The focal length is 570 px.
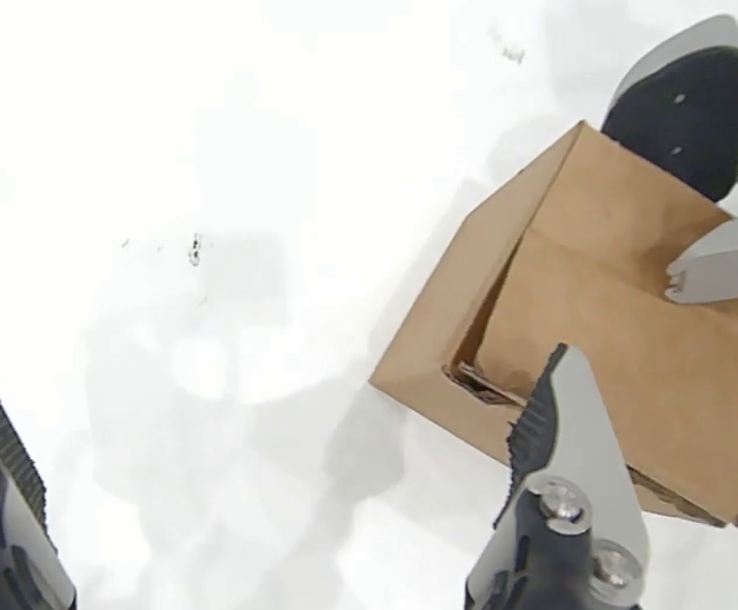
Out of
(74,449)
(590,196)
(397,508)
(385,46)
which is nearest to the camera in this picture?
(590,196)

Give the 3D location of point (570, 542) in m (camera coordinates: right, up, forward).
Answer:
(0.027, -0.033, 0.081)

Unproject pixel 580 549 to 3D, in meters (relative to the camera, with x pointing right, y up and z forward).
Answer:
(0.029, -0.033, 0.081)

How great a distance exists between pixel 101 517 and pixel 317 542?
0.262ft

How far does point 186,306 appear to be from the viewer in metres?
0.21

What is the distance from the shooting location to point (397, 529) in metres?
0.21

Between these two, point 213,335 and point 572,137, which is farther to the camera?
point 213,335

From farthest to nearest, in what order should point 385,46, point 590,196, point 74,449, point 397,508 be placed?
point 385,46
point 397,508
point 74,449
point 590,196

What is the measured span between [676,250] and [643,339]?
0.090ft

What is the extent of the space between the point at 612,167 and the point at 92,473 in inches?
7.60

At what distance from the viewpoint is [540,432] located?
105mm

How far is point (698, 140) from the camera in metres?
0.17

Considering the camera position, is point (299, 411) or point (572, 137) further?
point (299, 411)

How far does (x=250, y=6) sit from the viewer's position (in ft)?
0.77

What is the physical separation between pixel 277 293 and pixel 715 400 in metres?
0.14

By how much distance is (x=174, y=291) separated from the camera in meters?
0.21

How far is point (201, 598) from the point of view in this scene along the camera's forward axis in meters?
0.19

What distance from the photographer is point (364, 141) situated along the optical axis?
23.5 cm

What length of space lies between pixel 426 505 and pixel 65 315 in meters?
0.15

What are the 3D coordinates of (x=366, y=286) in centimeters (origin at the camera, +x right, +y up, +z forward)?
(-0.1, 0.7, 22.5)

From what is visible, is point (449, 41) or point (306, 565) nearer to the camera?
point (306, 565)

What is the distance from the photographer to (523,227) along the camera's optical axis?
15.4 centimetres

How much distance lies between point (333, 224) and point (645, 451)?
5.21 inches
